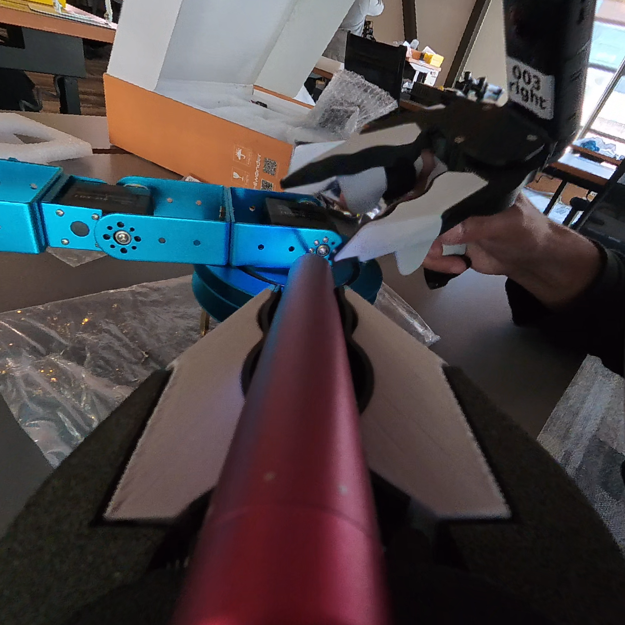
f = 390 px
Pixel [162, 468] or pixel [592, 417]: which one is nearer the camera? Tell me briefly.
pixel [162, 468]

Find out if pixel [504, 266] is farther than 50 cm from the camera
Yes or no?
no

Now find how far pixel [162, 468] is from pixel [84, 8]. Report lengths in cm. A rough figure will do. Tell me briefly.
578 cm

